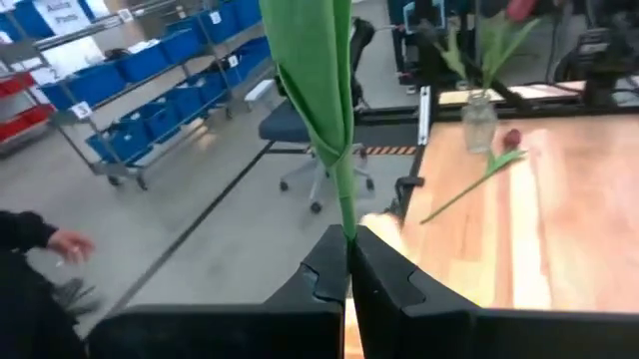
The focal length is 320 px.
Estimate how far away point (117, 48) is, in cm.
285.4
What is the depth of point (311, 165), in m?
2.297
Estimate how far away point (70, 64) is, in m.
2.553
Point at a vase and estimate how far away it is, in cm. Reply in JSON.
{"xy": [477, 111], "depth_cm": 70.0}
